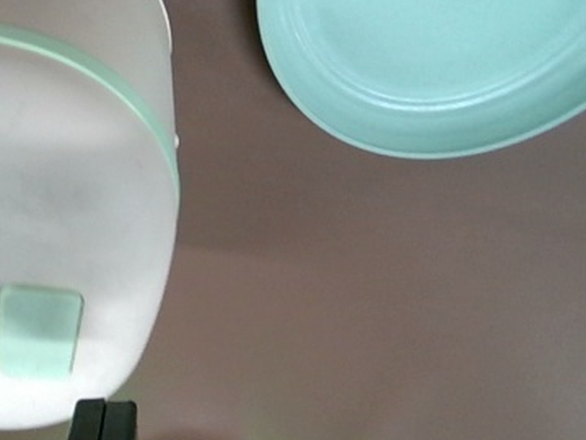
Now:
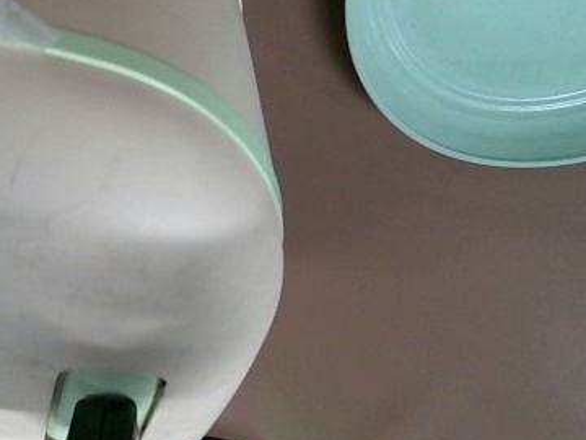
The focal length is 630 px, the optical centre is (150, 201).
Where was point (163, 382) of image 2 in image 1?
[82, 298]
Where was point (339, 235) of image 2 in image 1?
[288, 233]
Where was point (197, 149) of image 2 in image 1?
[86, 101]
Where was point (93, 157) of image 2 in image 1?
[7, 105]
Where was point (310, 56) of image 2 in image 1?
[240, 68]
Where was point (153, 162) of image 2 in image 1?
[51, 108]
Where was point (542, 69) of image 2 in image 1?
[442, 72]
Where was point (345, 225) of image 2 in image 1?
[292, 223]
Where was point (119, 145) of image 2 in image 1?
[26, 97]
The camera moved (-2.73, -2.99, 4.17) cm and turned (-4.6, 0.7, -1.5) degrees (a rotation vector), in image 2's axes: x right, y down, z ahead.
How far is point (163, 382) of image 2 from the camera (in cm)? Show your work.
Same point in image 1: (82, 298)
Lens distortion: small
With the camera's turn undone = (82, 298) rotated by (4.6, -0.7, 1.5) degrees = (73, 245)
Disparity in y = 245 - 382 = -137 px
Pixels from centre = 245 - 201 = 44 px
Depth = (focal length * move down - pixels from centre * move ahead) / disparity = (630 * (-2.99) - 44 * 4.17) / (-137) = (-1883.7 - 183.48) / (-137) = -2067.18 / (-137) = 15.1 cm
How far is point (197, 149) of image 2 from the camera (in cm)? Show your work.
Same point in image 1: (86, 101)
Lens distortion: small
With the camera's turn undone = (86, 101) rotated by (4.6, -0.7, 1.5) degrees = (80, 46)
Disparity in x = 80 - 197 = -117 px
Pixels from centre = 80 - 150 = -70 px
Depth = (focal length * move right - pixels from centre * move ahead) / disparity = (630 * (-2.73) - (-70) * 4.17) / (-117) = (-1719.9 - (-291.9)) / (-117) = -1428 / (-117) = 12.2 cm
